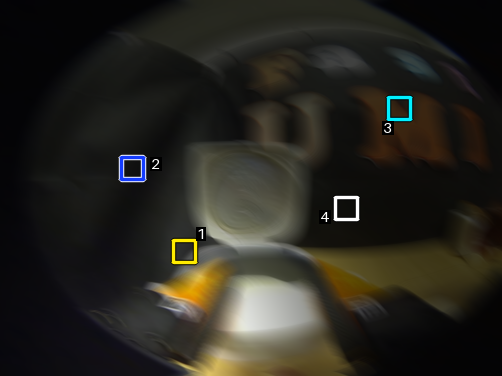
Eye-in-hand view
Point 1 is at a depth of 0.689 m.
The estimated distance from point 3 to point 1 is 1.116 m.
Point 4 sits 0.528 m from the camera.
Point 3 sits 0.349 m from the camera.
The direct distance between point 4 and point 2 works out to 0.847 m.
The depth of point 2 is 0.547 m.
